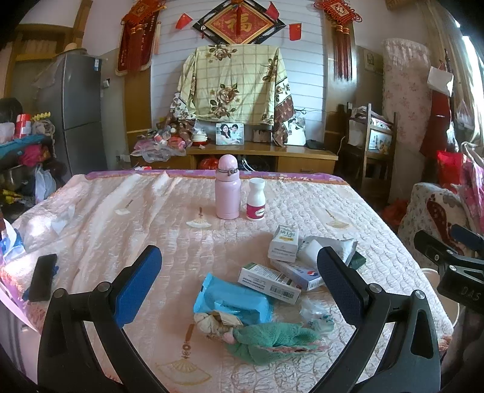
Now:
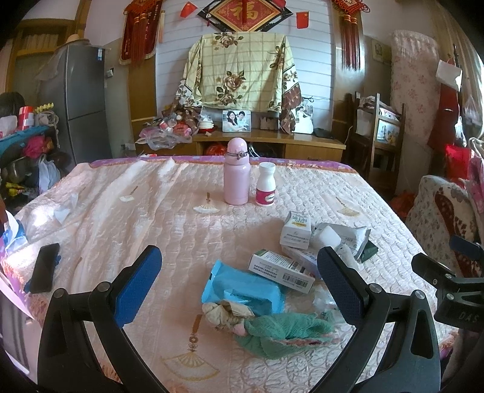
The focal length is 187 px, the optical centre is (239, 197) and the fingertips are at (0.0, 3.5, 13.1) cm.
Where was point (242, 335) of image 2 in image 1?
[231, 343]
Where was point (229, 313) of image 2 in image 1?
[219, 323]
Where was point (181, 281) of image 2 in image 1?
[174, 293]
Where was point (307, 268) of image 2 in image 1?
[294, 281]
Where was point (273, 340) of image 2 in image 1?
[260, 347]
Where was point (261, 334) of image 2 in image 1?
[249, 342]
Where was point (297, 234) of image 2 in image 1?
[284, 248]
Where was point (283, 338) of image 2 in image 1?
[270, 345]
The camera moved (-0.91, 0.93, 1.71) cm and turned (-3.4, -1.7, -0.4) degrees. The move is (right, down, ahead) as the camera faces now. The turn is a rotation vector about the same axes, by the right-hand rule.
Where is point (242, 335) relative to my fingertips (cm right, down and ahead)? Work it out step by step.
Match in image 1: (231, 343)
Lens distortion: too large to triangulate
Depth ≈ 17.3 cm
Right of the camera ≈ 0.4 cm
Down from the camera ≈ 16.0 cm
From the fingertips = (right, down, depth) - fingertips = (0.4, 16.0, 17.3) - (0.0, 3.5, 13.1) = (0.4, 12.5, 4.2) cm
Between the fingers? no
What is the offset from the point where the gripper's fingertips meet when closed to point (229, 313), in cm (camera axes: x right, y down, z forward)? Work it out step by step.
Match in image 1: (219, 323)
Lens distortion: too large to triangulate
Depth ≈ 20.1 cm
Right of the camera ≈ -1.2 cm
Down from the camera ≈ 14.5 cm
From the fingertips = (right, down, depth) - fingertips = (-1.2, 14.5, 20.1) - (0.0, 3.5, 13.1) = (-1.2, 11.0, 7.0) cm
Between the fingers? no
